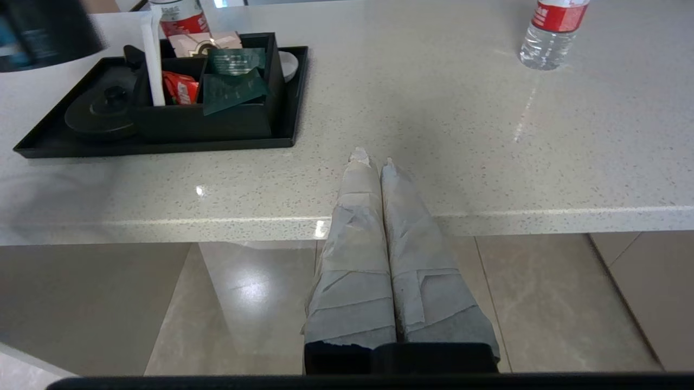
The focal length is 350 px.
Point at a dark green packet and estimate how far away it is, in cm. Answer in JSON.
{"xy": [230, 91], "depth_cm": 36.9}
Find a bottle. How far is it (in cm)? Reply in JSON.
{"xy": [557, 17], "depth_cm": 42.4}
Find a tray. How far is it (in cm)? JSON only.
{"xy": [49, 141], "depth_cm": 41.4}
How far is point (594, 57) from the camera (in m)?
0.492
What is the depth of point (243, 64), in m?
0.363
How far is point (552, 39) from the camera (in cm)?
44.5
